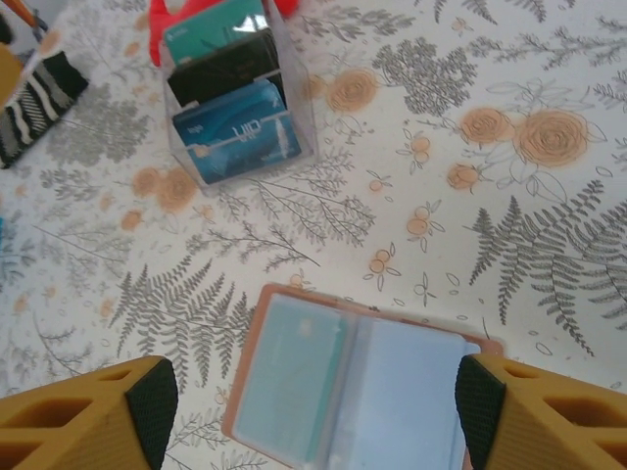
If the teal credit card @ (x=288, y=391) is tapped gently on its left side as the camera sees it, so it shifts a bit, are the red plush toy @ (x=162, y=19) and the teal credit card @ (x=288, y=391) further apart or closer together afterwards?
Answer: Further apart.
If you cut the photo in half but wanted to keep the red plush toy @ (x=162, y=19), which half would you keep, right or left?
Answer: Left.
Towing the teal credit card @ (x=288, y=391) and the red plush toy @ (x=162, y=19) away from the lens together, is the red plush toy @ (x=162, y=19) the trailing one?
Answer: No.
